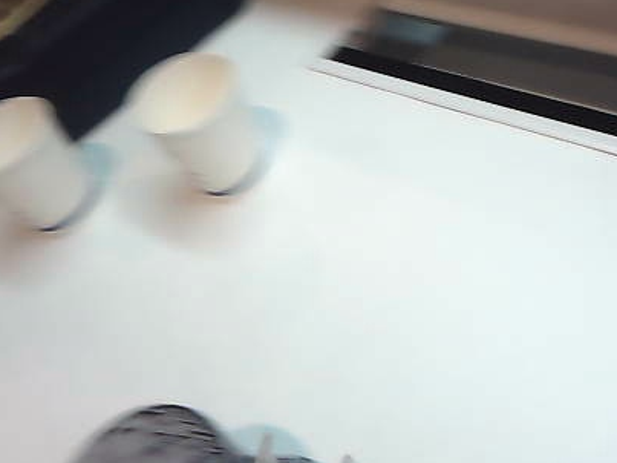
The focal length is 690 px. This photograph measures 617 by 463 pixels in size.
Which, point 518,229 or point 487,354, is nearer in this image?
point 487,354

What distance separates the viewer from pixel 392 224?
0.442m

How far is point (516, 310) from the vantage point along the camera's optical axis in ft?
1.236

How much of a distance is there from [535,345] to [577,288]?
4.1 cm

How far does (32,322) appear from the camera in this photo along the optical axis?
501mm

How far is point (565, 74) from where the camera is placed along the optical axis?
0.467 metres

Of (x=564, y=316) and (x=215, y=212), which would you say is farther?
(x=215, y=212)

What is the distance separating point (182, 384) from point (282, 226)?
0.120 m

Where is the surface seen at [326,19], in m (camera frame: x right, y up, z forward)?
(0.016, 0.184, 0.601)

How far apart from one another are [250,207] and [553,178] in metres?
0.207

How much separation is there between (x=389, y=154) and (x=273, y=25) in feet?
0.692

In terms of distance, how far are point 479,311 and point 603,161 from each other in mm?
126

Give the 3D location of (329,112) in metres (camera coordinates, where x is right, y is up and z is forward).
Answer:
(0.016, 0.090, 0.526)

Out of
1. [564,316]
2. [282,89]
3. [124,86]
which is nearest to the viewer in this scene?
[564,316]

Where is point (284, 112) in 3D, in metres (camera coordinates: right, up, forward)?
(-0.019, 0.093, 0.544)

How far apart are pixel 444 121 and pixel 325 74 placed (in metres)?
0.123

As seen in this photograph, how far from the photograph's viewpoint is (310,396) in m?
0.392

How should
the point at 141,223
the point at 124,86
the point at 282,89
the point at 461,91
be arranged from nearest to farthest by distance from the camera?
1. the point at 461,91
2. the point at 141,223
3. the point at 282,89
4. the point at 124,86

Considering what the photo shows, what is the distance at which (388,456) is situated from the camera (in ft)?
1.169

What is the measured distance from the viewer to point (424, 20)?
0.555m

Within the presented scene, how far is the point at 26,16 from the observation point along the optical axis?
0.579m

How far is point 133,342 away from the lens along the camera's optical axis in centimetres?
45.9
